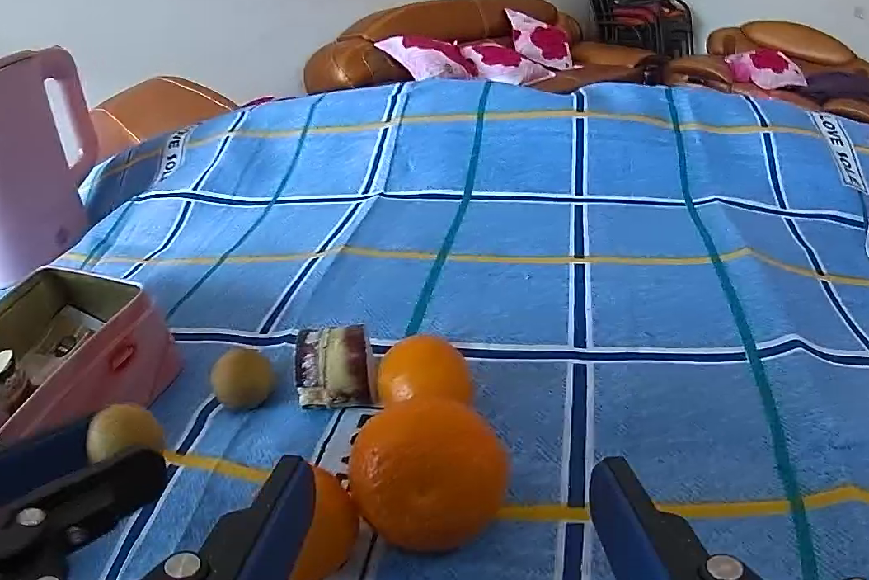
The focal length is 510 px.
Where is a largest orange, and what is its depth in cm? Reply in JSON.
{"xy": [427, 469], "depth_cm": 13.5}
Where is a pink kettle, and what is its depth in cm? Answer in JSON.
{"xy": [33, 208], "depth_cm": 34.9}
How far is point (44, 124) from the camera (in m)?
0.344
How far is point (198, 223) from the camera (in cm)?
37.1
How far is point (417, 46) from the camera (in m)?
2.107
